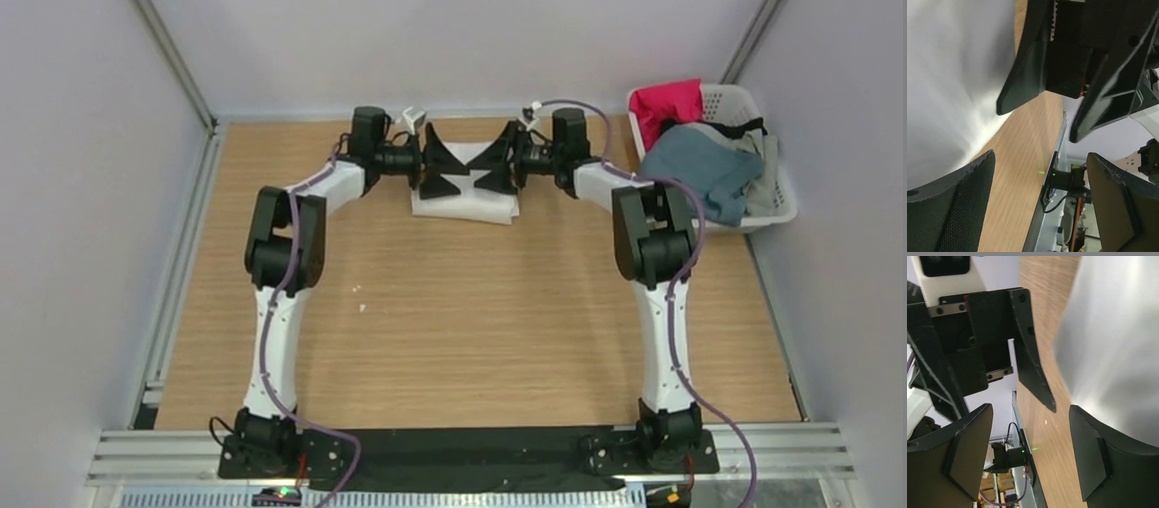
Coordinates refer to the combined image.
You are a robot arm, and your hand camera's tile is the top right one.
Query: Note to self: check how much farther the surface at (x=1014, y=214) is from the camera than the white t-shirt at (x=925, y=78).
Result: 279 mm
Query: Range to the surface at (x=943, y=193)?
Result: 73 mm
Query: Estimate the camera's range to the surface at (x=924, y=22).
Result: 130 mm
